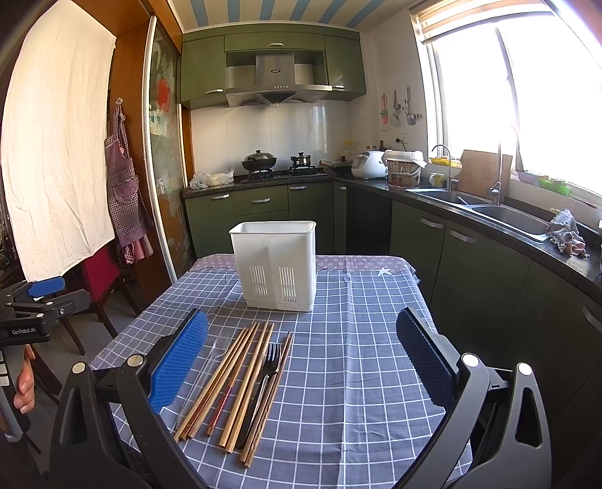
In terms of distance to the camera, which is greater: the point at (383, 129) or the point at (345, 300)?

It would be the point at (383, 129).

How far is the point at (166, 301) to the point at (454, 196)?

Roughly 1.44m in a straight line.

Along the viewing direction, how far away is the point at (385, 176)?

1.61m or so.

